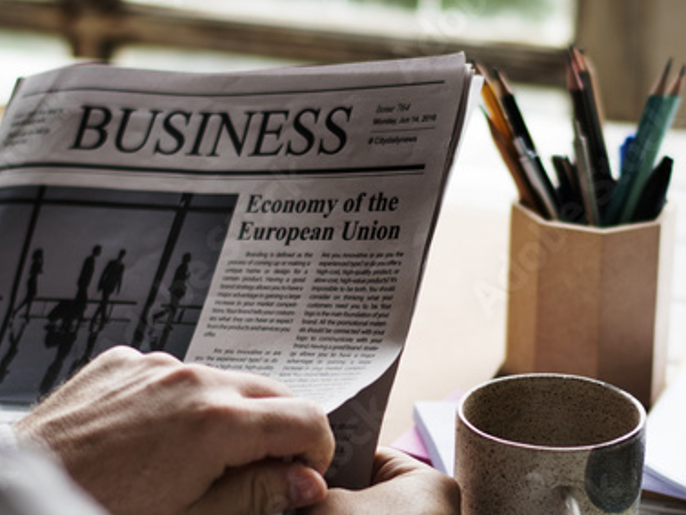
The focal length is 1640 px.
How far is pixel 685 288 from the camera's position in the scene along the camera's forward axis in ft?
4.25

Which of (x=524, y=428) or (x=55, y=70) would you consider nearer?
(x=524, y=428)

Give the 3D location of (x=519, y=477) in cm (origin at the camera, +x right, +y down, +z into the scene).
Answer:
(9, 11, 84)

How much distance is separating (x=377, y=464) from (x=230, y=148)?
0.78ft

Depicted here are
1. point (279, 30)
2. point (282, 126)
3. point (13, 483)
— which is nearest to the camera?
point (13, 483)

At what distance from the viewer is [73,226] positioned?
1.02m

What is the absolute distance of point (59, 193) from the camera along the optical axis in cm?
104

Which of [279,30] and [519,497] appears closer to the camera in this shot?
[519,497]

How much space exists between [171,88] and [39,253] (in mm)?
137

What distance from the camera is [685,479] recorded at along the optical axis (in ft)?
3.24

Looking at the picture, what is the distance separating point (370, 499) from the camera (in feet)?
2.74

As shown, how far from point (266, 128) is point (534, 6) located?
1.64 meters

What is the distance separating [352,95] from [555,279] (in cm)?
20

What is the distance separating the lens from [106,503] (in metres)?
0.81

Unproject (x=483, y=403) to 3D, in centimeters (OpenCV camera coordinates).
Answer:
(8, 8, 90)

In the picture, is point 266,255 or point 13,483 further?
point 266,255

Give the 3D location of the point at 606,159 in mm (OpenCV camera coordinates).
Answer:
(179, -67, 1110)

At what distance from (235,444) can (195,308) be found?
0.54 ft

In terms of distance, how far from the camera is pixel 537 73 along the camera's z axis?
8.47 ft

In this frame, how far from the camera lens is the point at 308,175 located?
0.97m

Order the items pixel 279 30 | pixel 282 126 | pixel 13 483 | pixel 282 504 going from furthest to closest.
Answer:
1. pixel 279 30
2. pixel 282 126
3. pixel 282 504
4. pixel 13 483

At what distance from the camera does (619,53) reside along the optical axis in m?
2.48

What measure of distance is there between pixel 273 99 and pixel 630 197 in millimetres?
251
